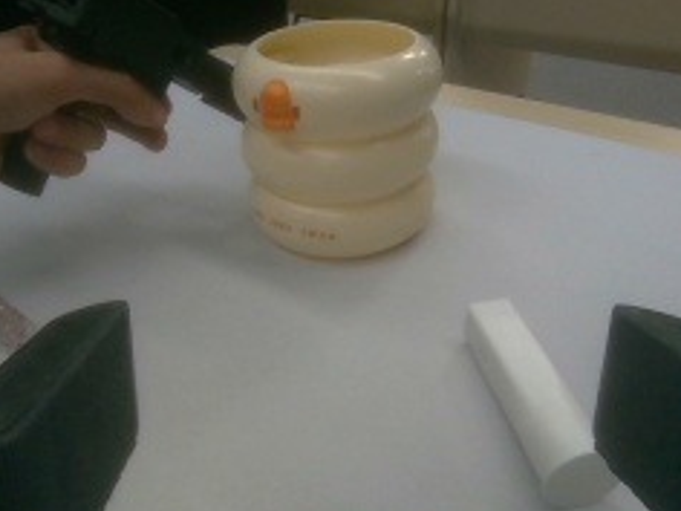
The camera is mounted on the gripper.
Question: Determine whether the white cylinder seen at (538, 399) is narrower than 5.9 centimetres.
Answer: yes

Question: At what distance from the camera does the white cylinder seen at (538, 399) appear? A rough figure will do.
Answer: It's roughly 21 centimetres from the lens.

